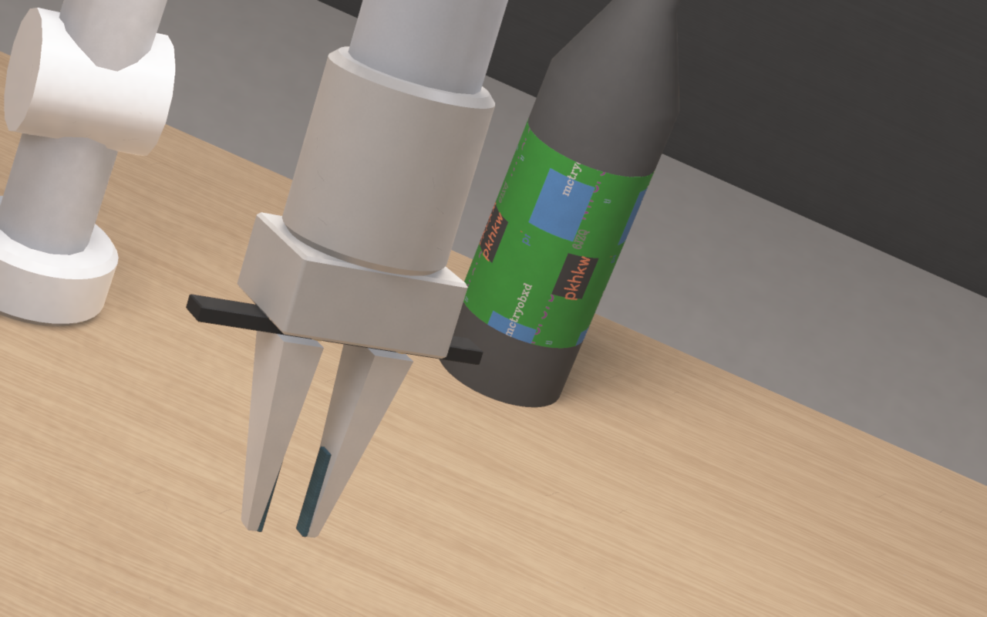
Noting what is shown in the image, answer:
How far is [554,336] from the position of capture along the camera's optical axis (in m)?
1.378

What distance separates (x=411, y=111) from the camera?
858 mm

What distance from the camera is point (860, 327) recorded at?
3633 mm

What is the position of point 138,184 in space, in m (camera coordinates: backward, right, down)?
(-1.477, -0.213, -0.074)

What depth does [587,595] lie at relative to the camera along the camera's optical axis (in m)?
1.233

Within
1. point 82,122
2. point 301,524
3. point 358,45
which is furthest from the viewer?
point 82,122

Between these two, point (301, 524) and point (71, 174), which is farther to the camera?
point (71, 174)

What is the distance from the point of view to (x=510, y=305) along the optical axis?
1.369 metres

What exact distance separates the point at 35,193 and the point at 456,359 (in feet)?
1.338

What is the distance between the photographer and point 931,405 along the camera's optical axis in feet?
11.371

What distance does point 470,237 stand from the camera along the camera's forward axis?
3.412 m

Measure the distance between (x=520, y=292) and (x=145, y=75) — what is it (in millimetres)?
251

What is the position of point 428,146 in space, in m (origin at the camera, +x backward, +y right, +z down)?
(-0.864, -0.023, -0.057)

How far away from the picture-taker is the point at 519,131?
151.85 inches

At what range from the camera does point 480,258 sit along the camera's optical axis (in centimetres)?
138.2

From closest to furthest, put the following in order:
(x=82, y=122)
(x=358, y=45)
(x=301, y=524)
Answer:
(x=358, y=45)
(x=301, y=524)
(x=82, y=122)

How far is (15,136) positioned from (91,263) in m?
0.222

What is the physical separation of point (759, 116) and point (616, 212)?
2.628m

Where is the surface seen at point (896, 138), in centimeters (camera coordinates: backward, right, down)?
(-389.6, 63.7, -26.9)

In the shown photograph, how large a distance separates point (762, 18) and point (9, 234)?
273.1 cm

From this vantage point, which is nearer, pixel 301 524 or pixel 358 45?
pixel 358 45

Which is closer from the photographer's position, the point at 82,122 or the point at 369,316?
the point at 369,316

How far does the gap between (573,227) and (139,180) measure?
29.3cm
